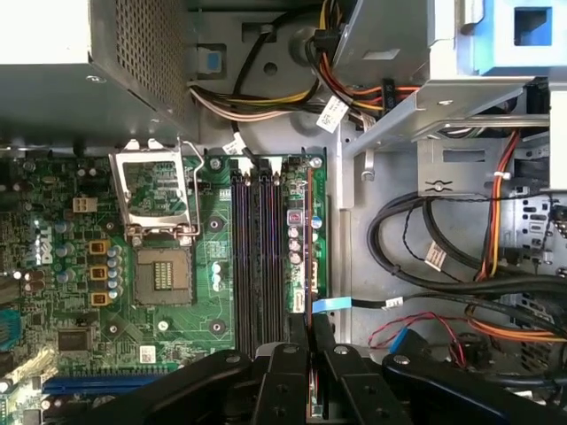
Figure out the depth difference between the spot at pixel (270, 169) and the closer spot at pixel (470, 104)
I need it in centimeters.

Compared with the spot at pixel (470, 104), the spot at pixel (270, 169) is farther from the lens by 10.5 centimeters.

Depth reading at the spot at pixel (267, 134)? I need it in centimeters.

The depth of the spot at pixel (267, 134) is 26.0 centimeters.

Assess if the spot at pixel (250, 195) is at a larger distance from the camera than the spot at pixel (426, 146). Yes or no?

Yes.

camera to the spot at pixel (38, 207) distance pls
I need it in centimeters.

The image puts the spot at pixel (38, 207) at a depth of 24.8 centimeters.

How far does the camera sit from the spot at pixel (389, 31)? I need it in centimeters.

The camera's distance to the spot at pixel (389, 31) comes out to 16.5 centimeters.

